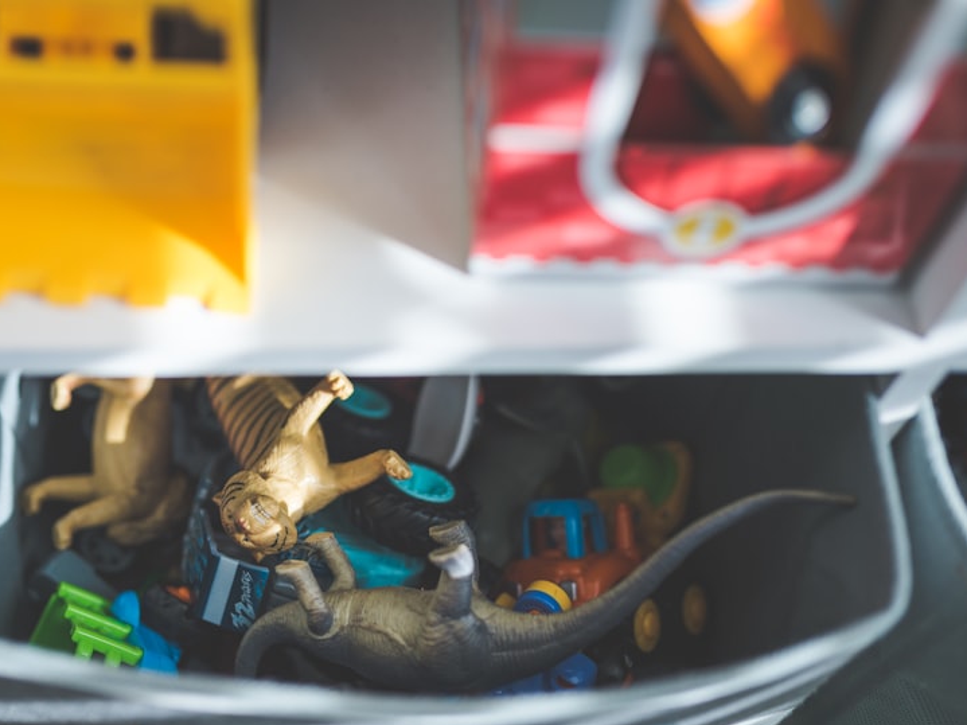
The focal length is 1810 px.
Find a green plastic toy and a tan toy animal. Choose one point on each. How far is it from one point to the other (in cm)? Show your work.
Green plastic toy: pixel (85, 628), depth ≈ 62.6 cm
Tan toy animal: pixel (283, 458), depth ≈ 61.9 cm
Gap across the image ≈ 9.1 cm
Depth gap = 62.6 - 61.9 = 0.7 cm
Straight-line distance = √(gap across the image² + depth gap²) = √(9.1² + 0.7²) = 9.1 cm
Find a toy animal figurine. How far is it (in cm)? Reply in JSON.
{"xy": [461, 614], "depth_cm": 59.0}
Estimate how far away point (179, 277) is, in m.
0.554
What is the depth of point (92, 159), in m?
0.552
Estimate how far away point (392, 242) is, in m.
0.571
